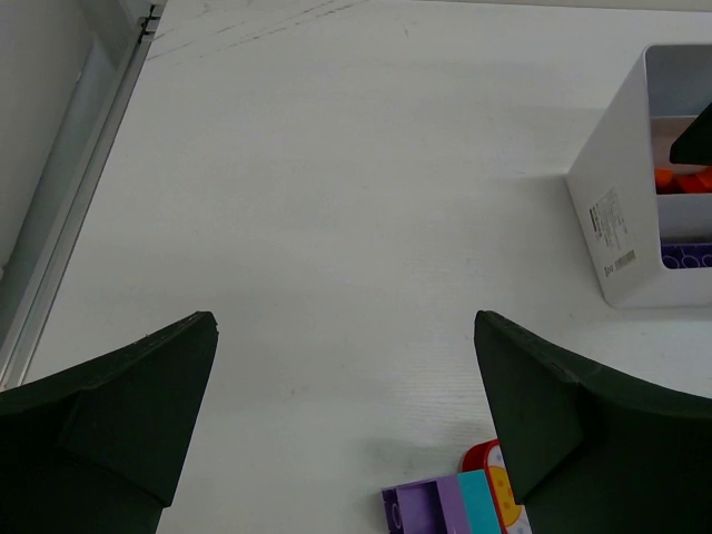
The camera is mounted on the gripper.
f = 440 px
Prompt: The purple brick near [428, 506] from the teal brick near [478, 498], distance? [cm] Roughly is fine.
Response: 3

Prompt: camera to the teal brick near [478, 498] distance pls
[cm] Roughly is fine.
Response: 25

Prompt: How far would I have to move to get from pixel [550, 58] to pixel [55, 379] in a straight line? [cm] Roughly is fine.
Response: 56

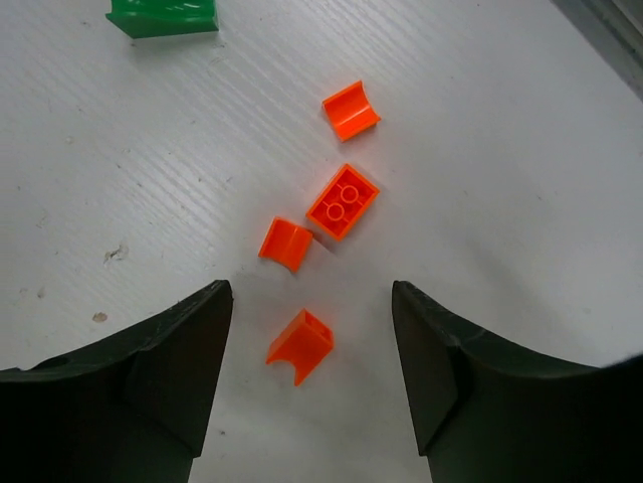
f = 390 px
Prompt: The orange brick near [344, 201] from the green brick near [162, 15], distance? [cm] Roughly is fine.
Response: 9

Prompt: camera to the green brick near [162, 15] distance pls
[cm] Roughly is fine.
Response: 13

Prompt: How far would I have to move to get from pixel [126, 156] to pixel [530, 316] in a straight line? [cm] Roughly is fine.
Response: 18

